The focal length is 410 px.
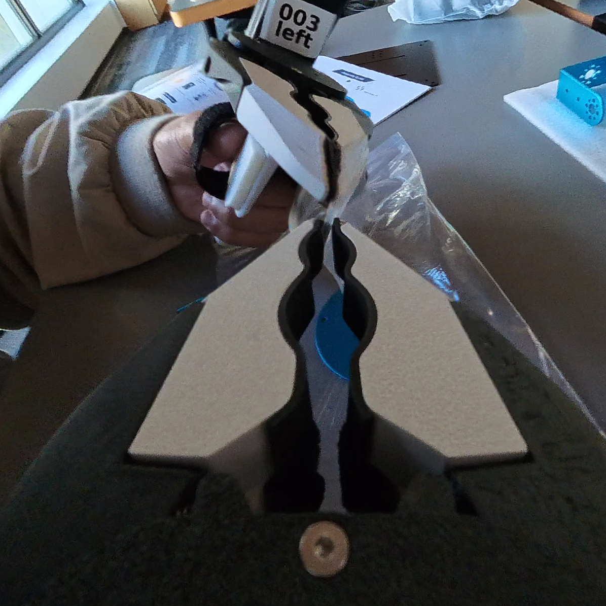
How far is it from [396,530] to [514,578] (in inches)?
0.55

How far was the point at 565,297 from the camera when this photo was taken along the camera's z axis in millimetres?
222

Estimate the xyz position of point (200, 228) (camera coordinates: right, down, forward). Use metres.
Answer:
(-0.076, -0.060, 0.319)

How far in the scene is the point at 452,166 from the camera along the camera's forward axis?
31.9cm

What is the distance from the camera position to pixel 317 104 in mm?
188

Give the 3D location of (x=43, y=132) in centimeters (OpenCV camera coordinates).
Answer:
(-20.3, -13.9, 33.1)

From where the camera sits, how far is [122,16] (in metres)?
4.10

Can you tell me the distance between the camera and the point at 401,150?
31.3 cm

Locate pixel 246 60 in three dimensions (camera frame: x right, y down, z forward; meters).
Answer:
(-0.026, -0.122, 0.195)

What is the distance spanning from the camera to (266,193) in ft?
0.76

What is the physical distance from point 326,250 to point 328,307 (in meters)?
0.10

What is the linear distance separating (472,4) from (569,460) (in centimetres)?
60.6

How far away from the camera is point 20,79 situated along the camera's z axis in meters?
2.65

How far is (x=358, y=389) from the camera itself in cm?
7.6

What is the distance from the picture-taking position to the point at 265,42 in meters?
0.24
